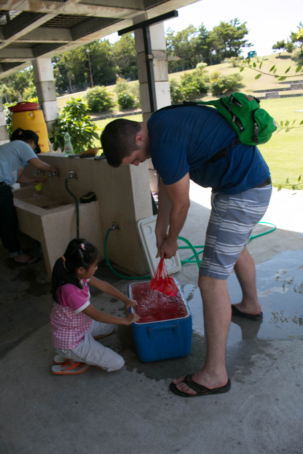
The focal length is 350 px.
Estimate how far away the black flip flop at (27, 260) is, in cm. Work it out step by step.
Opposite edges: (13, 260), (39, 260)
Physical span ≈ 29.5 cm
Span in the image = 39 - 13 = 26 px
Depth = focal length × physical span / span in the image = 350 × 29.5 / 26 = 397.1 cm
